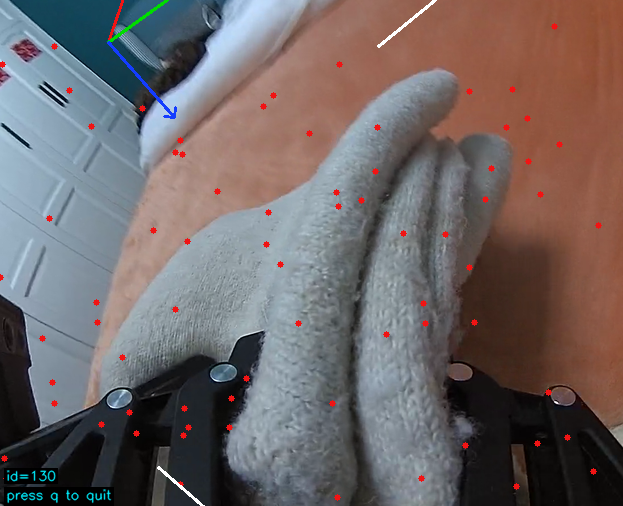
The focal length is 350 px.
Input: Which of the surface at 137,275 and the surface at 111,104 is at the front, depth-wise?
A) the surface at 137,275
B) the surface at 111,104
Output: A
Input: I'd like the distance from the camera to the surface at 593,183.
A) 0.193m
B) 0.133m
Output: A
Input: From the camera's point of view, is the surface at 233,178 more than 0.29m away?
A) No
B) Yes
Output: B
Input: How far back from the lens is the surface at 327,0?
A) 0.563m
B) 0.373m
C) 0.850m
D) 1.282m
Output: C
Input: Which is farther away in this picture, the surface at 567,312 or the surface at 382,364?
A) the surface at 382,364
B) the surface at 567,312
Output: B
